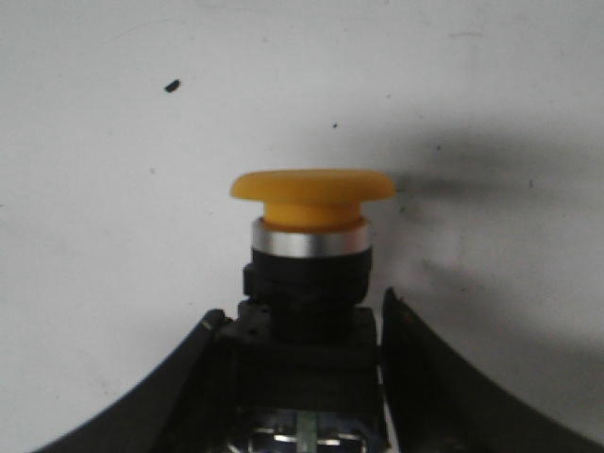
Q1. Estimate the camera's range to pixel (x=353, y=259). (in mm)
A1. 97 mm.

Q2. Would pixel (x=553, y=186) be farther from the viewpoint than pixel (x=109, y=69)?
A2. No.

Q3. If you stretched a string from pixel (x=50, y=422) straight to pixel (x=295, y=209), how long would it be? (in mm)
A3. 159 mm.

